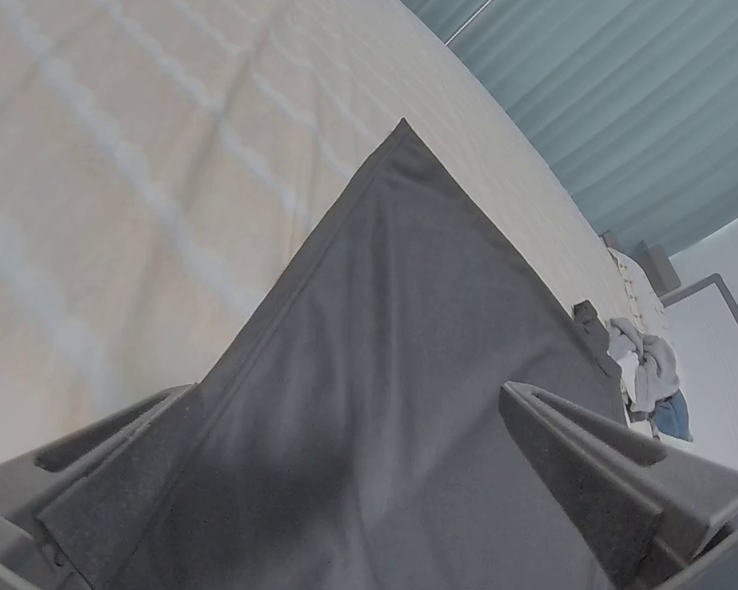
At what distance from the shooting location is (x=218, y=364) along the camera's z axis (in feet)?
0.45

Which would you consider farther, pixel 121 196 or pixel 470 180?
pixel 470 180

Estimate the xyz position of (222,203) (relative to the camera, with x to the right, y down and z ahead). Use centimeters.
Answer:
(-8.3, -5.0, 16.7)

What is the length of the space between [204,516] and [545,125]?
1.76 meters

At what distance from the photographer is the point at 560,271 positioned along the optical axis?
21.40 inches

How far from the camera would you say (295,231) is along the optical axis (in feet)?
0.64

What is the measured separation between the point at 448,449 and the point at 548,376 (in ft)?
0.61

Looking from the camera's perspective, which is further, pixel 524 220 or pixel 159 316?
pixel 524 220

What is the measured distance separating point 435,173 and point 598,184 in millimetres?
1635

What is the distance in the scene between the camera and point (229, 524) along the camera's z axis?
0.10 meters

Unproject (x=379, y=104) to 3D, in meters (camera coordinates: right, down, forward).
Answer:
(0.015, -0.227, 0.345)

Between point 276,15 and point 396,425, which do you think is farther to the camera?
point 276,15

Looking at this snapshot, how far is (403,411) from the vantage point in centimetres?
18.9

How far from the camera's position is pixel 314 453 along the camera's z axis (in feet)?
0.47

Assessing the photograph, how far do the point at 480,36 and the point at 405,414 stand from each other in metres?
1.61

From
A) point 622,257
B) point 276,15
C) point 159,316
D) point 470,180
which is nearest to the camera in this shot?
point 159,316

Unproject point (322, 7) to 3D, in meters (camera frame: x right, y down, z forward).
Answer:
(-0.068, -0.452, 0.383)

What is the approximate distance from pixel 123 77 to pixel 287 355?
198 mm

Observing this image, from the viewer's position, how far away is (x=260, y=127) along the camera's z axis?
0.20m

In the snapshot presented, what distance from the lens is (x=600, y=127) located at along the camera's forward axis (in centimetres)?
123.0

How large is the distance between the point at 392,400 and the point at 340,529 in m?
0.07

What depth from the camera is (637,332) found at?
0.66 meters

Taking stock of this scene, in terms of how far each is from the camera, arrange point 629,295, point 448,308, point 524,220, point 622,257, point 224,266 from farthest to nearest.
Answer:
point 622,257 > point 629,295 > point 524,220 > point 448,308 > point 224,266
